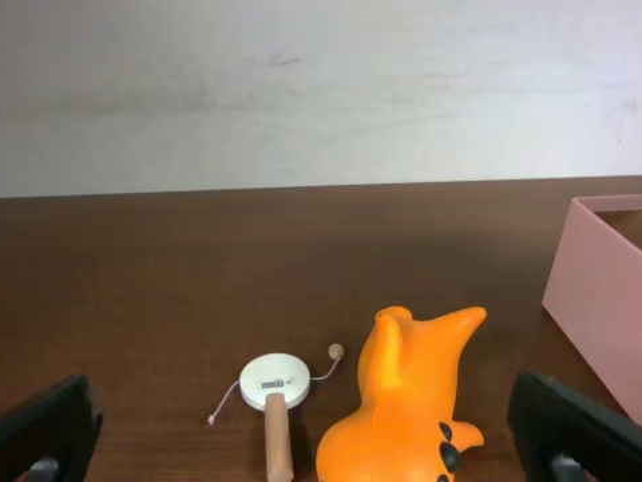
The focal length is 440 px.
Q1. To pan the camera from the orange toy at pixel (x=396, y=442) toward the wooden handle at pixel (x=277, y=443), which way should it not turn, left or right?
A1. right

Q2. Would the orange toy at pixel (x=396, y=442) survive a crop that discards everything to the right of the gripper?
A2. no

